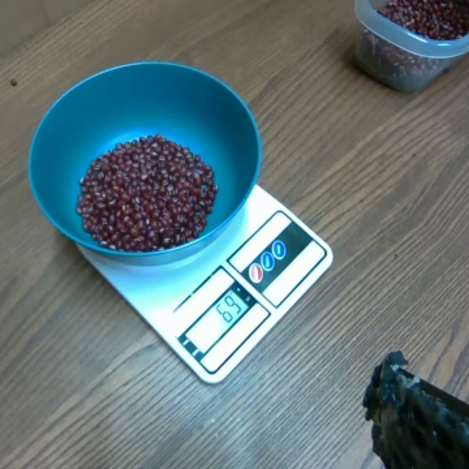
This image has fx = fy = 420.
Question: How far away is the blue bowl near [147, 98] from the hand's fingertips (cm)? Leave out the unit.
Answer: 30.5

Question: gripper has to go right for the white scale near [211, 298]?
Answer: yes

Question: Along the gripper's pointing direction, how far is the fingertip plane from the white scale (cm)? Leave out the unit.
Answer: 20.9

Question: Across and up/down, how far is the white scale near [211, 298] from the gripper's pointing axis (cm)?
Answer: 3.0 to the right, 12.1 down

